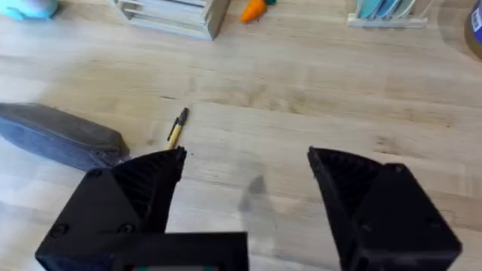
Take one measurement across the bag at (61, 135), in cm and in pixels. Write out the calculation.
True span ≈ 7.8 cm
Endpoints: (54, 159), (69, 114)
Span in the image = sqrt((69 - 54)^2 + (159 - 114)^2) = 47 px
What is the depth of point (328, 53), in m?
0.485
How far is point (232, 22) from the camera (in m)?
0.527
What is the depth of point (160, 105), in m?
0.495
